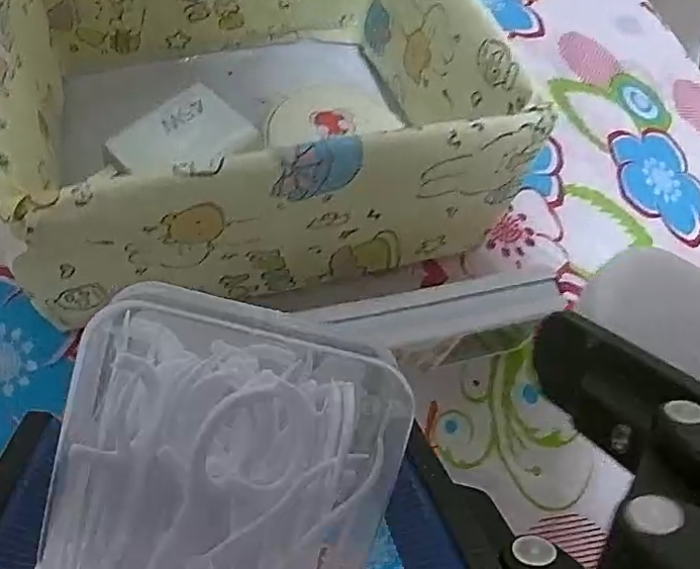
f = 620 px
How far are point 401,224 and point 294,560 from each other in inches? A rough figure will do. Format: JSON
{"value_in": 6}
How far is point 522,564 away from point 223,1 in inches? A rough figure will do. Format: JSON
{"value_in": 11}
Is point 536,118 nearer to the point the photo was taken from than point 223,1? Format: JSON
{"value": true}
